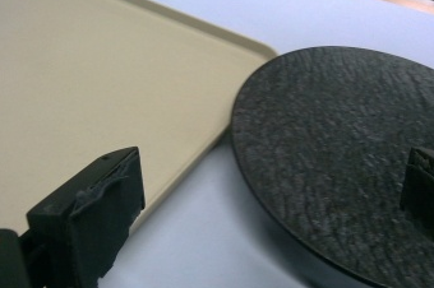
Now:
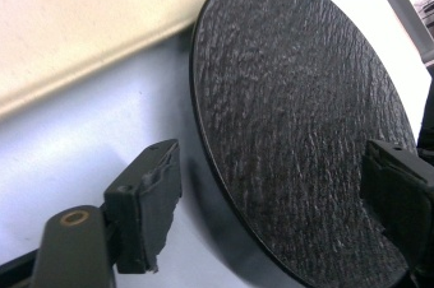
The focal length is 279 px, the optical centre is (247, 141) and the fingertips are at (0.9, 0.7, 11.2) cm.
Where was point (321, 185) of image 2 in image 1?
[394, 198]
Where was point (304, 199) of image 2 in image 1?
[376, 217]
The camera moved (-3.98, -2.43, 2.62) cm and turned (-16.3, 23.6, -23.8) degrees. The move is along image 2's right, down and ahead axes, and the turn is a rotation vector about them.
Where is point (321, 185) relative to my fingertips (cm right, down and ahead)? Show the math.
Match in image 1: (394, 198)
Lens distortion: small
Without the rotation = (394, 198) rotated by (16.3, -23.6, 23.8) degrees = (253, 142)
Shift in x = 253 - 321 = -68 px
Pixels from centre = 253 - 247 = 6 px
Depth = (focal length · move right - pixels from centre · move ahead) / shift = (279 · (-3.98) - 6 · 2.62) / (-68) = (-1110.42 - 15.72) / (-68) = -1126.14 / (-68) = 16.6 cm
Right of the camera = (x - centre x) · depth / focal length = (321 - 247) · 16.6 / 279 = 4.4 cm
Down from the camera = (y - centre y) · depth / focal length = (185 - 141) · 16.6 / 279 = 2.6 cm
Offset = (right, down, depth) - fingertips = (4.4, 2.6, 16.6) - (0.9, 0.7, 11.2) = (3.5, 1.9, 5.4) cm
Between the fingers? no
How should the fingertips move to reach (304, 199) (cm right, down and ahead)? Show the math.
Match in image 1: (376, 217)
Lens distortion: small
Without the rotation = (376, 217) rotated by (16.3, -23.6, 23.8) degrees = (232, 152)
Shift in x = 232 - 304 = -72 px
Pixels from centre = 232 - 247 = -15 px
Depth = (focal length · move right - pixels from centre · move ahead) / shift = (279 · (-3.98) - (-15) · 2.62) / (-72) = (-1110.42 - (-39.3)) / (-72) = -1071.12 / (-72) = 14.9 cm
Right of the camera = (x - centre x) · depth / focal length = (304 - 247) · 14.9 / 279 = 3.0 cm
Down from the camera = (y - centre y) · depth / focal length = (199 - 141) · 14.9 / 279 = 3.1 cm
Offset = (right, down, depth) - fingertips = (3.0, 3.1, 14.9) - (0.9, 0.7, 11.2) = (2.1, 2.4, 3.7) cm
Between the fingers? no
